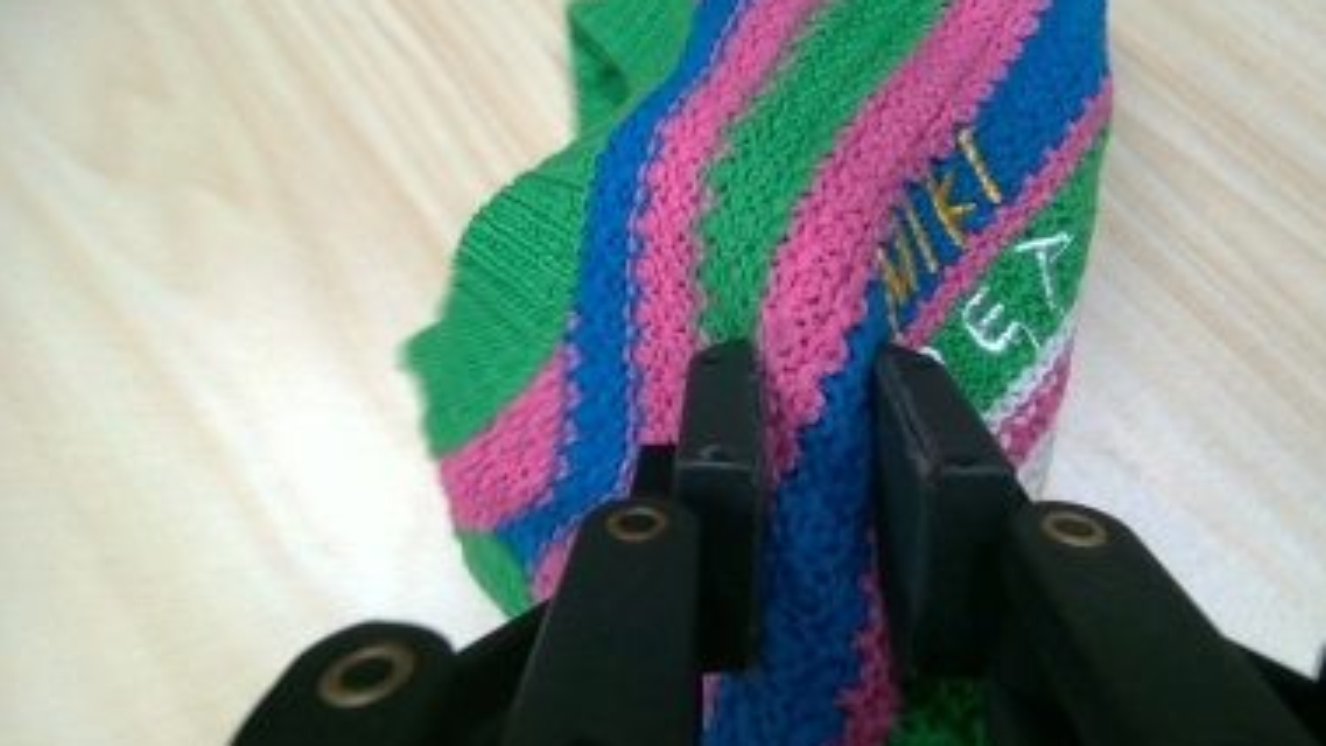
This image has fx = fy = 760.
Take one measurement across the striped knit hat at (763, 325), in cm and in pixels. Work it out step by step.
Actual span ~ 10.7 cm
Opposite edges: (455, 273), (1065, 377)
Span in the image = sqrt((1065 - 455)**2 + (377 - 273)**2) = 619 px
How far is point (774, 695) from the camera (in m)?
0.084
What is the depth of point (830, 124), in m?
0.115
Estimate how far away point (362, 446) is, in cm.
16.3
